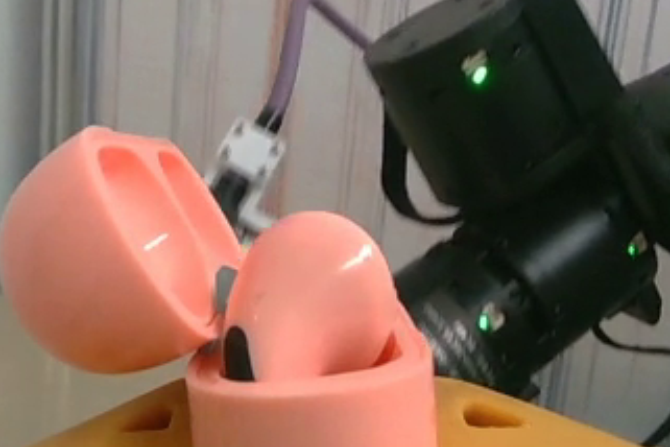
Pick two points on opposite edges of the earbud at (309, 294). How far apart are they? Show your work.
Real size ≈ 1.5 cm
Edge pixels: (228, 301), (392, 287)
Size in the image = sqrt((392 - 228)^2 + (301 - 287)^2) = 165 px
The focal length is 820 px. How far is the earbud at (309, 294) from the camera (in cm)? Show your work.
Depth = focal length * real size / size in the image = 820 * 1.5 / 165 = 7.5 cm
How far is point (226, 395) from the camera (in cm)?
6.2
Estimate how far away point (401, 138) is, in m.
0.278
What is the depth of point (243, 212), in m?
0.269
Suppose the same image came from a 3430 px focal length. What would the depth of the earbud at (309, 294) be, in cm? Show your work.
Depth = focal length * real size / size in the image = 3430 * 1.5 / 165 = 31.2 cm
